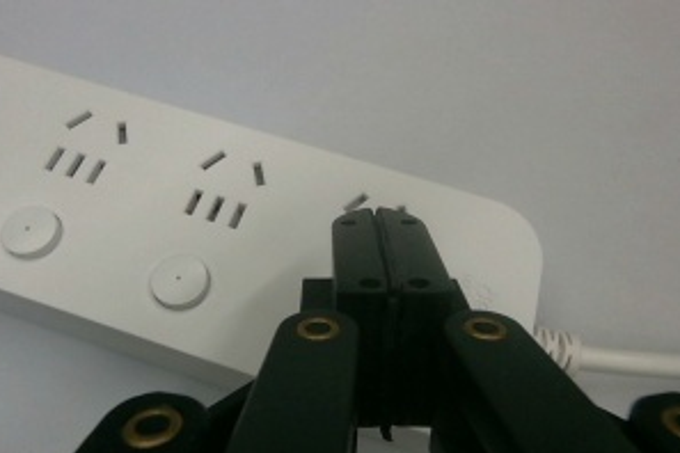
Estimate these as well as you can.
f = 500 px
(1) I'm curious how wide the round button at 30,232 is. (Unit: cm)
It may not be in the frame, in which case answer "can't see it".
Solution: ~1.5 cm.
